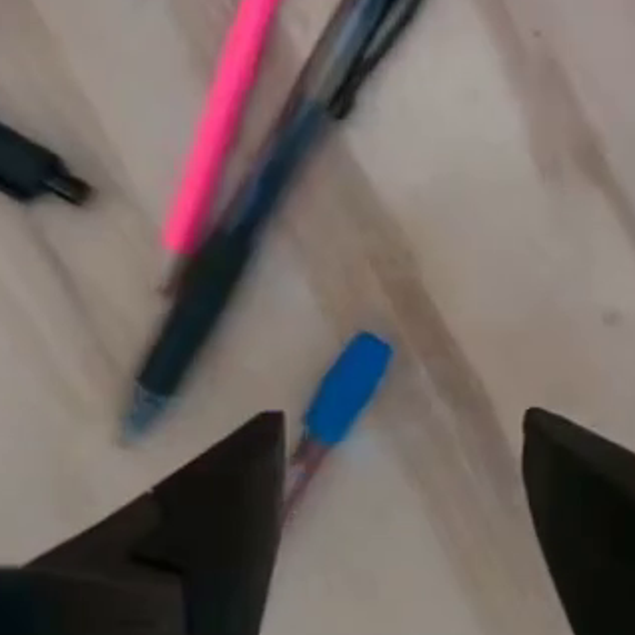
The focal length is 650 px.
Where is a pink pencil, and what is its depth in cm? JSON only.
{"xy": [222, 112], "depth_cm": 13.1}
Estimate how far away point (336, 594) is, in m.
0.146
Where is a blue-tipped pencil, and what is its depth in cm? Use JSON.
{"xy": [348, 386], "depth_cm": 13.6}
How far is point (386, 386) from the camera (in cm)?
14.0
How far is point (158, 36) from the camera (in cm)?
13.4
